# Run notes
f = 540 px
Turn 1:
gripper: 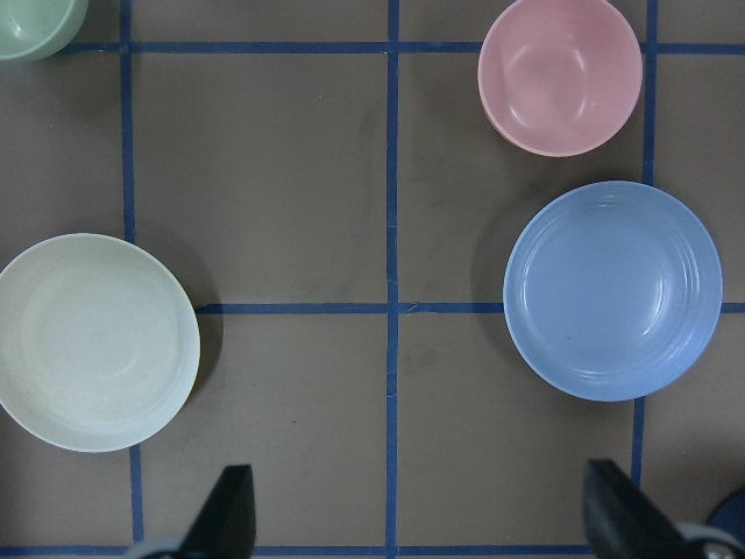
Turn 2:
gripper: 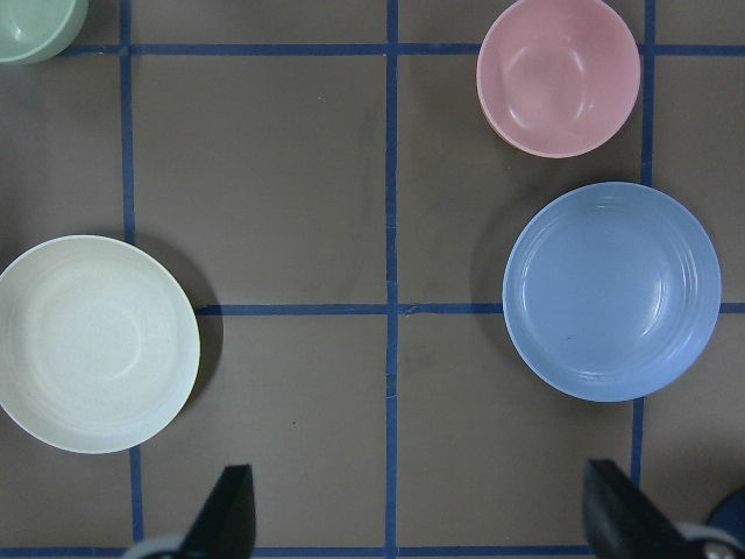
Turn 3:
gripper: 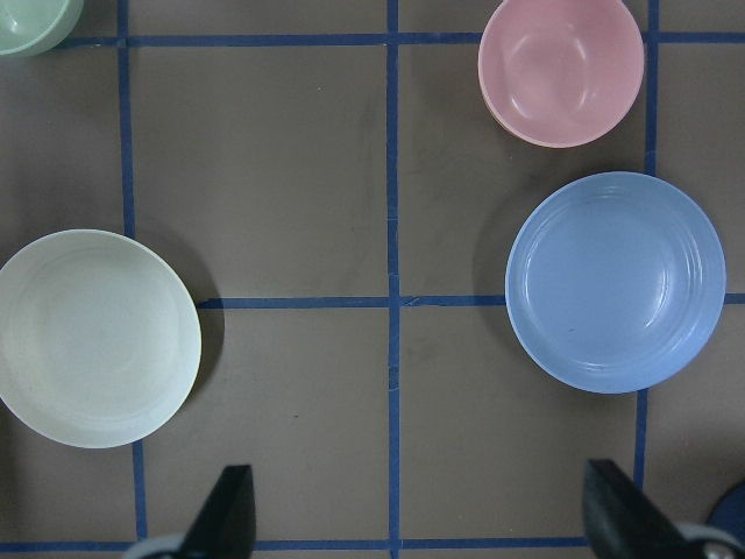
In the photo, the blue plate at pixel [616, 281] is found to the right of the gripper.
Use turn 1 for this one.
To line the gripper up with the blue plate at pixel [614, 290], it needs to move 21.2 centimetres right.
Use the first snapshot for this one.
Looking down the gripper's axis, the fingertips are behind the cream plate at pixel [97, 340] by 34.4 centimetres.
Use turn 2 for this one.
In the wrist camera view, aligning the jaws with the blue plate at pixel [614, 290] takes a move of 21.3 centimetres right and 0.8 centimetres up.
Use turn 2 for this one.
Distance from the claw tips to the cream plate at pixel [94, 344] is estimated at 44.4 centimetres.
